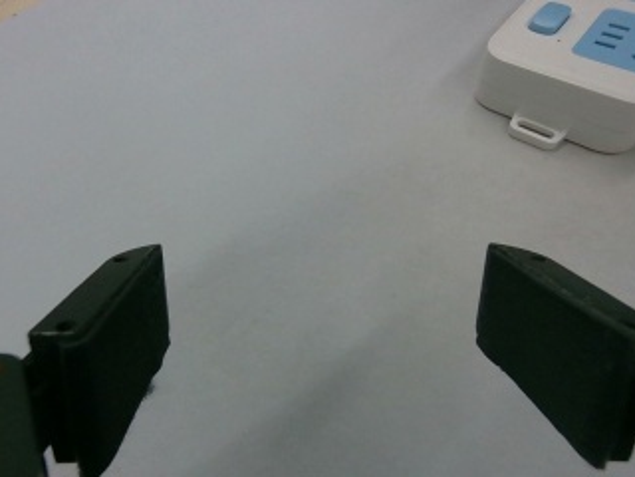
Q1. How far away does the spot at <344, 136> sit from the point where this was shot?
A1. 0.21 metres

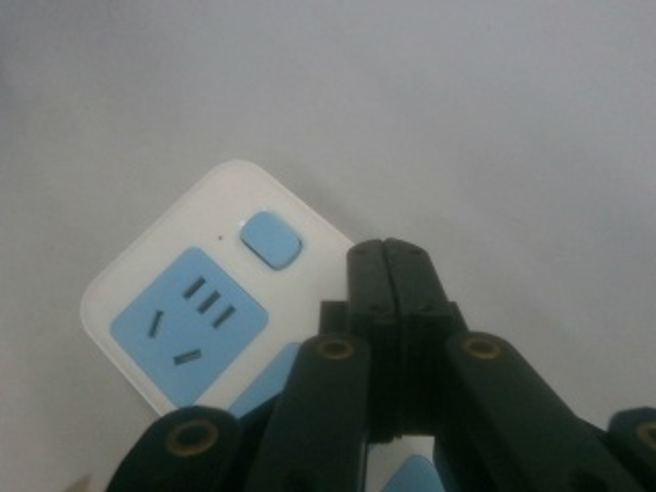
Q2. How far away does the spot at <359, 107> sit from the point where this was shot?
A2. 0.18 metres

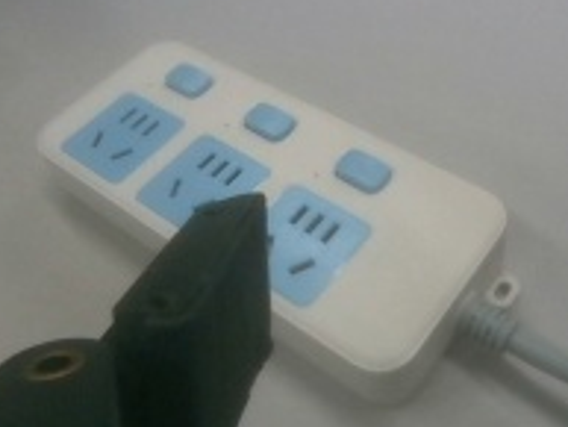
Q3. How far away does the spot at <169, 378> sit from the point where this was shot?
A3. 0.07 metres

